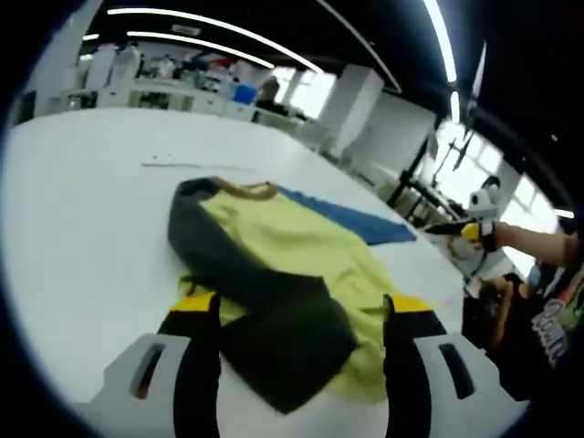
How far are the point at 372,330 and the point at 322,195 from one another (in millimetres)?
362

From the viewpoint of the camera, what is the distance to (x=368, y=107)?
371.1 centimetres

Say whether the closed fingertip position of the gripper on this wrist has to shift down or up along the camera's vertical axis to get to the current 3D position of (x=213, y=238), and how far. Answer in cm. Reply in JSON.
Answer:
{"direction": "up", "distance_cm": 2.6}

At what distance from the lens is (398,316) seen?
0.254 feet

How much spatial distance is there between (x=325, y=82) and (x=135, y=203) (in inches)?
217.48

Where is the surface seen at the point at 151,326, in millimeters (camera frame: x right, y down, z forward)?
(-118, 89, 100)

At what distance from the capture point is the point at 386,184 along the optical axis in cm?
198.6

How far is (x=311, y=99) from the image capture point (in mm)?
4601

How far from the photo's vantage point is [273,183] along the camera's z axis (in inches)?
15.37

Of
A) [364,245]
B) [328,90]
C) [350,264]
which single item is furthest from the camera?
[328,90]

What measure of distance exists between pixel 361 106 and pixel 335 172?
3.781 m

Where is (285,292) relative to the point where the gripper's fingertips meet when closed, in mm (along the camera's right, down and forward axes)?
(-9, 11, 20)

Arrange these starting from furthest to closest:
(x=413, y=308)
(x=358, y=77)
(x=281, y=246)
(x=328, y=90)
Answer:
1. (x=328, y=90)
2. (x=358, y=77)
3. (x=281, y=246)
4. (x=413, y=308)

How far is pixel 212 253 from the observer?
172 mm

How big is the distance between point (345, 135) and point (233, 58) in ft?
14.314

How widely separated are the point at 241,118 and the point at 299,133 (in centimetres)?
81.8

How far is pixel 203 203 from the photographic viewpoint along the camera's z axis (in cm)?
25.0

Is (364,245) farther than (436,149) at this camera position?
No

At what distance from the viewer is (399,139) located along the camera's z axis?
3.842 meters

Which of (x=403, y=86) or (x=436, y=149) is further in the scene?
(x=403, y=86)

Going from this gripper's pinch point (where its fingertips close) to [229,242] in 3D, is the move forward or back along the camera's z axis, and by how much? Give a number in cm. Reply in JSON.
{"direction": "forward", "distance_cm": 6.7}

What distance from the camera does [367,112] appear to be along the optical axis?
379.8 centimetres

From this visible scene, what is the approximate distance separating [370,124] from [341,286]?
4.953 m

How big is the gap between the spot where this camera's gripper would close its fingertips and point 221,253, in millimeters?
91

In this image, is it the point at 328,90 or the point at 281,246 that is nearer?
the point at 281,246

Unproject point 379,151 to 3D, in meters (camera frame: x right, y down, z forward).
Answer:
(1.892, -1.495, 4.184)

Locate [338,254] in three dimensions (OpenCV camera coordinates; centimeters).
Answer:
(5.9, 5.9, 28.4)
